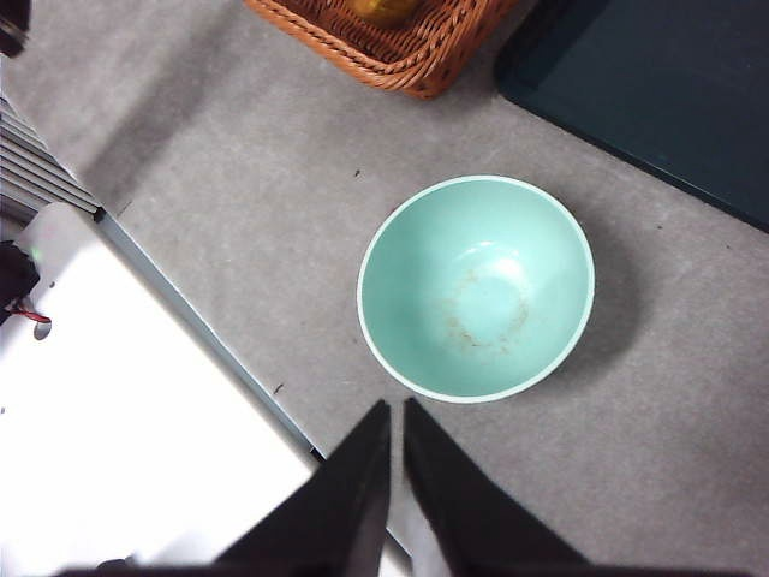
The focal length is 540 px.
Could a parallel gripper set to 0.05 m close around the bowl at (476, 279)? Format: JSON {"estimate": false}
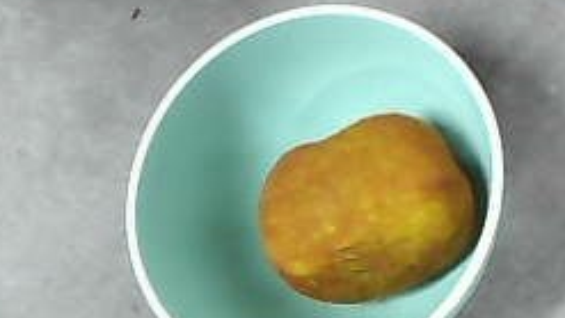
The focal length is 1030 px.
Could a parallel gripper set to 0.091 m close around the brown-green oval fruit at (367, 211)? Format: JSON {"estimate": true}
